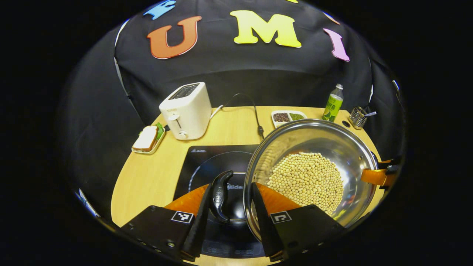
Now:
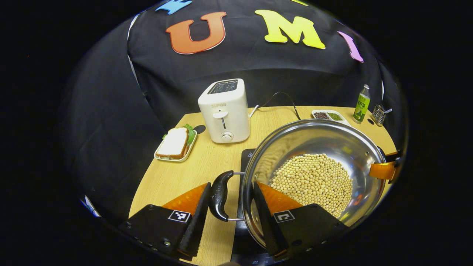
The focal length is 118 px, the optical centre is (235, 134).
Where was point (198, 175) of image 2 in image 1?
[161, 165]
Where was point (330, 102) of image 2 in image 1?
[299, 102]
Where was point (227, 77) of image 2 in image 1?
[196, 79]
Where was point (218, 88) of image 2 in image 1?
[182, 92]
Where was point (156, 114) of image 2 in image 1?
[139, 112]
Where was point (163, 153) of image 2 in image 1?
[138, 147]
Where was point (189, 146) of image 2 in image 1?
[157, 141]
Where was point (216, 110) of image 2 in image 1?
[171, 114]
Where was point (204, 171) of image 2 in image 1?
[164, 162]
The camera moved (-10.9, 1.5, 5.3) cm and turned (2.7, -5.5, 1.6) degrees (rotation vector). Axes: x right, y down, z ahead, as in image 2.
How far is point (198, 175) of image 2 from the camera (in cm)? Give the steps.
In image 1: (161, 165)
Lens distortion: too large to triangulate
Depth ~ 26.7 cm
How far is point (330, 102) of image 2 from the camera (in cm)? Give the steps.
In image 1: (299, 102)
Lens distortion: too large to triangulate
Depth ~ 48.4 cm
